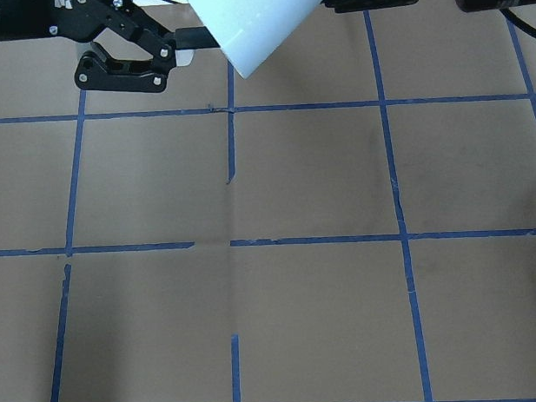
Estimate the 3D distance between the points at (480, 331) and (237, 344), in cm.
32.5
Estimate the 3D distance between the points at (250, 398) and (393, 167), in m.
0.41
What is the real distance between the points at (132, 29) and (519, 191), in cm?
72.3
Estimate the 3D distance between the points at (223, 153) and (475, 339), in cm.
45.2
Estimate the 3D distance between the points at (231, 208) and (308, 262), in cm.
14.2
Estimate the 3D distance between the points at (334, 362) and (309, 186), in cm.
27.0
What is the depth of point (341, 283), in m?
0.85
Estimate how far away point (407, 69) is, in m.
0.99
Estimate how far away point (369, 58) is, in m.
1.01
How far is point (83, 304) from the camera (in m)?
0.86
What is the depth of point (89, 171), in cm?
94.8
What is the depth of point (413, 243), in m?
0.87
